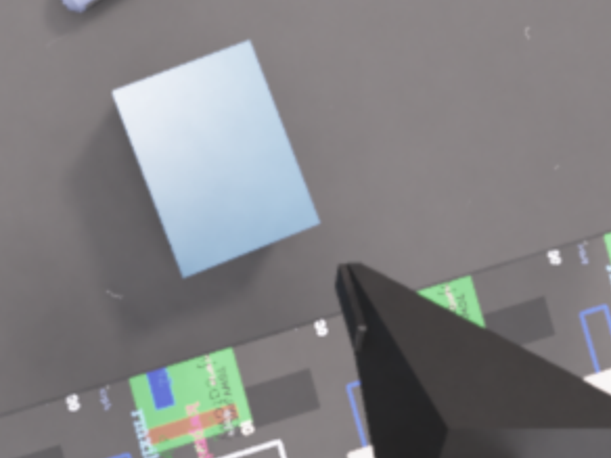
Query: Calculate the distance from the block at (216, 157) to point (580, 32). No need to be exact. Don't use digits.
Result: Fifteen centimetres.
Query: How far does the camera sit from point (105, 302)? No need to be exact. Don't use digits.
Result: Twenty-four centimetres.
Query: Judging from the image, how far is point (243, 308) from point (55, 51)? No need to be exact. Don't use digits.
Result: Eleven centimetres.
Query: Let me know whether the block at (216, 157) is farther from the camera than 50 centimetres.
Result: Nope.
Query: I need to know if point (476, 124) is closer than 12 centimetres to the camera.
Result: Nope.
